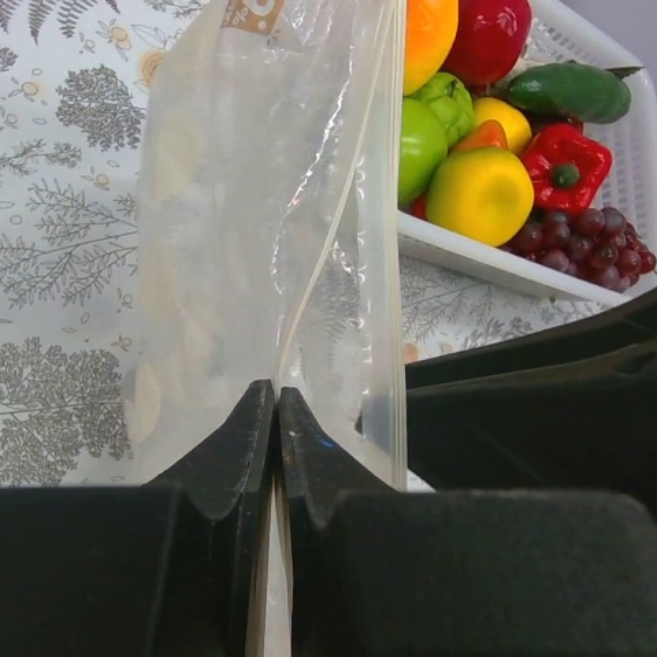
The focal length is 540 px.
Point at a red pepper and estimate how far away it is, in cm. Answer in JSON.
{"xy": [567, 164], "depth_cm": 43.1}
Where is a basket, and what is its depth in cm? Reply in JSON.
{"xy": [560, 37], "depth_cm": 48.9}
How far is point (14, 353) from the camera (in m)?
0.317
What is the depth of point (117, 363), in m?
0.344
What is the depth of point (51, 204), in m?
0.341
